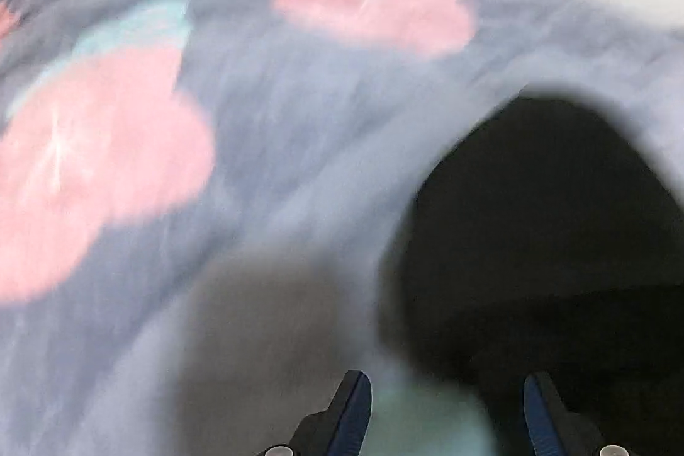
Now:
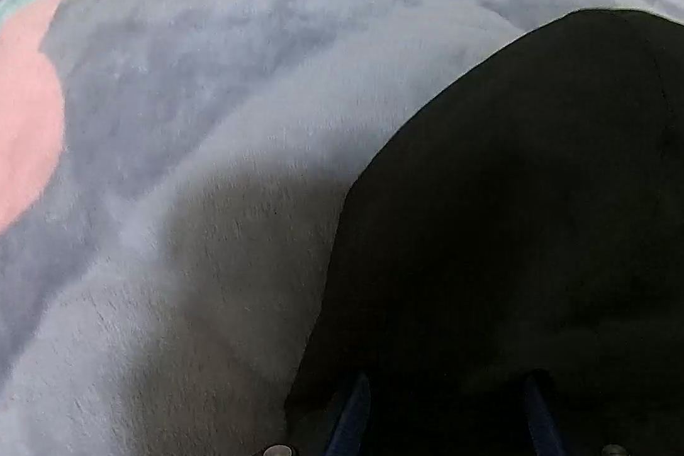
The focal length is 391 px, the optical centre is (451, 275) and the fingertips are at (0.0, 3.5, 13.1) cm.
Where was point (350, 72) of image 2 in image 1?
[380, 150]
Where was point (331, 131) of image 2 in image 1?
[375, 193]
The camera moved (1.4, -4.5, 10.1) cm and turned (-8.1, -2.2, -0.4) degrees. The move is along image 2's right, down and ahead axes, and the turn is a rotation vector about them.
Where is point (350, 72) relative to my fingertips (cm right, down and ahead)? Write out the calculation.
In image 1: (380, 150)
Lens distortion: too large to triangulate
Depth: about 14.9 cm
Right of the camera: about -4.4 cm
Down from the camera: about -8.8 cm
From the fingertips = (right, down, depth) - fingertips = (-4.4, -8.8, 14.9) - (0.0, 3.5, 13.1) = (-4.4, -12.3, 1.8) cm
Is that point where the fingertips would close? no
